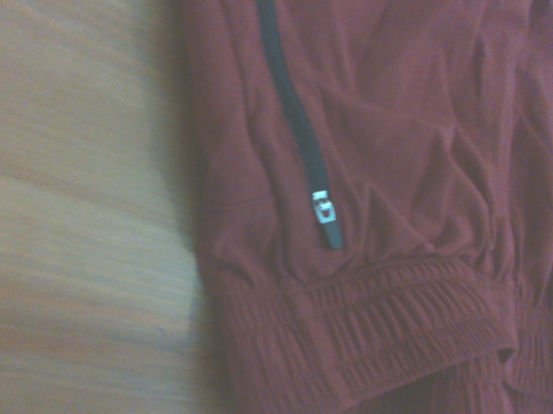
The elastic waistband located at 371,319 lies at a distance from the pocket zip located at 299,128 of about 3.0 inches.
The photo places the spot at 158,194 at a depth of 7.0 inches.
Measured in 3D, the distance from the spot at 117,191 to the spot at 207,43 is 2.3 inches.
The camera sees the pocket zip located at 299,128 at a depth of 7.5 inches.
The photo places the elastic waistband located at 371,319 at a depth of 7.6 inches.
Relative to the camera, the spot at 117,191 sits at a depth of 6.7 inches.
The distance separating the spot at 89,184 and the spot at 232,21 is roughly 2.9 inches.
